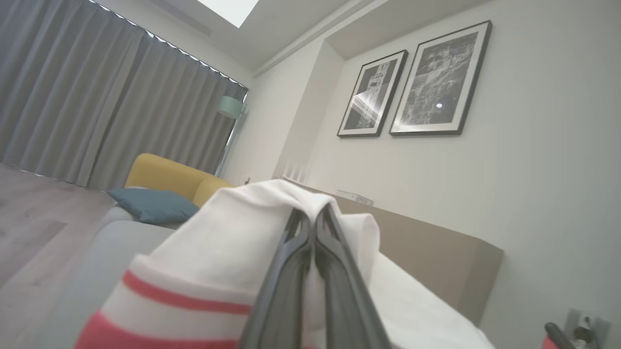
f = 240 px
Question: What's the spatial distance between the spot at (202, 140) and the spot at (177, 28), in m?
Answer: around 1.490 metres

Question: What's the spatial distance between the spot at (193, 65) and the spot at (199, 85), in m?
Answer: around 0.271 metres

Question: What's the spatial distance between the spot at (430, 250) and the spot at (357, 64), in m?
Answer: around 1.758 metres

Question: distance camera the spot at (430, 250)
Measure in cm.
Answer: around 80.3 centimetres

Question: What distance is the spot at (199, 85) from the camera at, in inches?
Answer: around 131.3 inches

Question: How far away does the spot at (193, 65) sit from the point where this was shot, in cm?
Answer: around 326.7 centimetres

